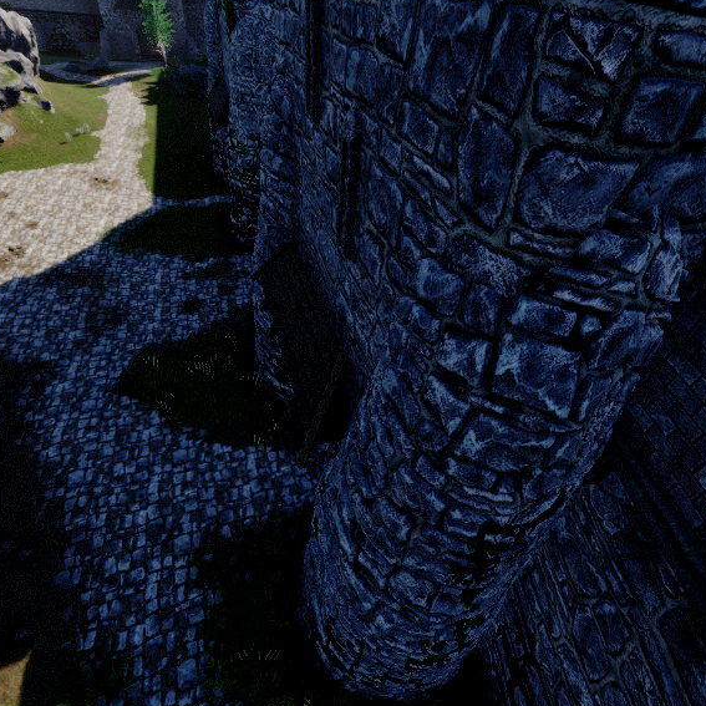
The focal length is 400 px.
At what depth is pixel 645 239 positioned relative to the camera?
2.82 meters

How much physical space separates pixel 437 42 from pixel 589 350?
2.89m

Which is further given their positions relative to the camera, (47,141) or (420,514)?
(47,141)

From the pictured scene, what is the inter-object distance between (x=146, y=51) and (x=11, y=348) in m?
61.8

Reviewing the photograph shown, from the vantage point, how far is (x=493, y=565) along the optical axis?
5.05 m

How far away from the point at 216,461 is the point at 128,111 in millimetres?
38560

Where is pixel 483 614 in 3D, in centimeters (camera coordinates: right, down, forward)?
(209, 413, 638)

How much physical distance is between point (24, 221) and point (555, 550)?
1071 inches

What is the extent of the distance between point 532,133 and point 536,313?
1277 mm

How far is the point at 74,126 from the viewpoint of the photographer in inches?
1264

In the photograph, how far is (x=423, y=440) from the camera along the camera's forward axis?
4201mm

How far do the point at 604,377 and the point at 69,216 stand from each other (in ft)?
87.9

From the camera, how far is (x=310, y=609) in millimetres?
9582

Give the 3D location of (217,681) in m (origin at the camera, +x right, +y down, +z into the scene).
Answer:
(-2.84, 6.92, 8.71)

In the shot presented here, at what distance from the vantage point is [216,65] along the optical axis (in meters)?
23.5

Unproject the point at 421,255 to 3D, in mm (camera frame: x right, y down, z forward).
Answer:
(747, -1051, 4243)

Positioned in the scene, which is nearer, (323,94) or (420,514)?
(420,514)

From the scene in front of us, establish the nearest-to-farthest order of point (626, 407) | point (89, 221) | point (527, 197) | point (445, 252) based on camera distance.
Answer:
point (527, 197)
point (445, 252)
point (626, 407)
point (89, 221)

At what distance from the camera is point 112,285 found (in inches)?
717

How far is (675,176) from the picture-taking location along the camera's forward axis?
2.68 metres

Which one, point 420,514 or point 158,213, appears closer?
point 420,514

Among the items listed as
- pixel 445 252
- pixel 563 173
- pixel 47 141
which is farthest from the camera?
pixel 47 141

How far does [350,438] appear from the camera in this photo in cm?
625
